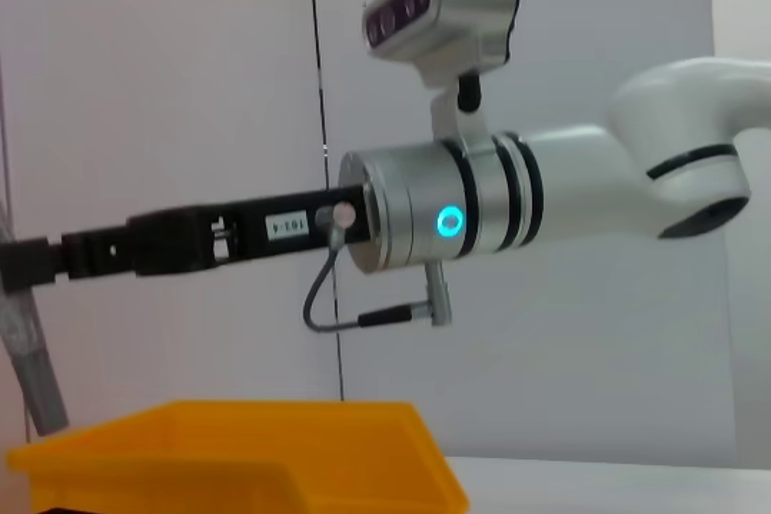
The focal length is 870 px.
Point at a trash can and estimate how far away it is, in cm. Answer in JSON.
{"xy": [285, 473], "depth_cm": 41.2}
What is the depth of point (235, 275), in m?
0.777
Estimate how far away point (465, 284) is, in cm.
87.7
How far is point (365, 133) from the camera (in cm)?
91.4
